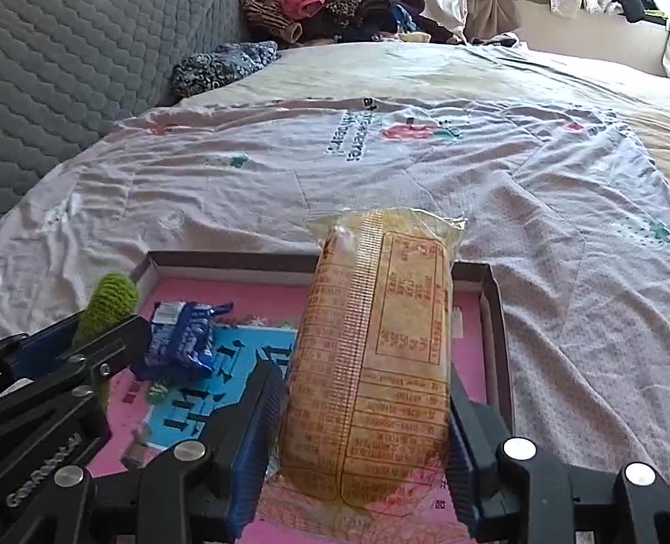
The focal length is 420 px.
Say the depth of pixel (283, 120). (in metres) 0.664 metres
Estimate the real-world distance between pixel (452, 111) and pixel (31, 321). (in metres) 0.667 metres
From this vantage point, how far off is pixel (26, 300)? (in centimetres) 37.5 centimetres
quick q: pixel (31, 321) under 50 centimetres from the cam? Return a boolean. true
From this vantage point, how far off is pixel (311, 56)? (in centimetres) 122.3 centimetres
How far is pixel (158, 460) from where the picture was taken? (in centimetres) 7.4 centimetres
